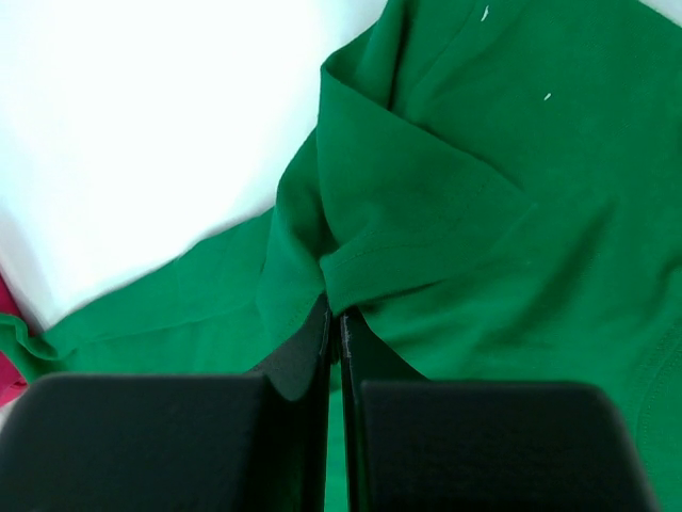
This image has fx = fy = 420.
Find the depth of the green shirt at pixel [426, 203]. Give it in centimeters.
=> That's 15.9 cm.
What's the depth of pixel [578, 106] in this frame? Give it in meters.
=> 0.137 m, roughly.
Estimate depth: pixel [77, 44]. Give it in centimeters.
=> 24.9 cm, roughly.
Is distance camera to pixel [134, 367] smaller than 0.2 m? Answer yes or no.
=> no
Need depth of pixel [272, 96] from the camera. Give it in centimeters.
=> I'd estimate 19.7 cm.
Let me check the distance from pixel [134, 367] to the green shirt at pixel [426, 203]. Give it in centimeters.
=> About 27.3 cm.
